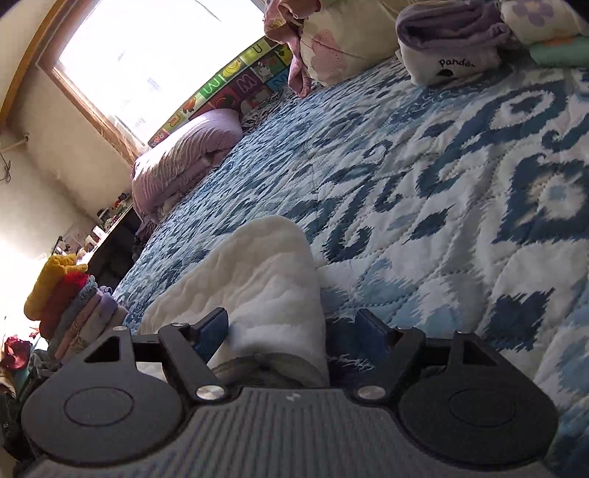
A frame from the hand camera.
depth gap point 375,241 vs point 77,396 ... 146 millimetres.
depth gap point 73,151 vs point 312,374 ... 1468 millimetres.
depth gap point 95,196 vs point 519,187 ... 1697 millimetres.
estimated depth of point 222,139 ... 1155 millimetres.
